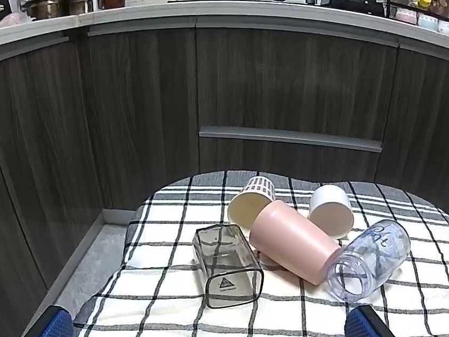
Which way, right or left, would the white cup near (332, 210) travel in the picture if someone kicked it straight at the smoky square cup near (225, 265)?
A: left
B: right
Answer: A: left
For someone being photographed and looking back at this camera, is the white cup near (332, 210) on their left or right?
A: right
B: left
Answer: B: left
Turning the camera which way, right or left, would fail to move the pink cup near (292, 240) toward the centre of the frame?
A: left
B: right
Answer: A: left
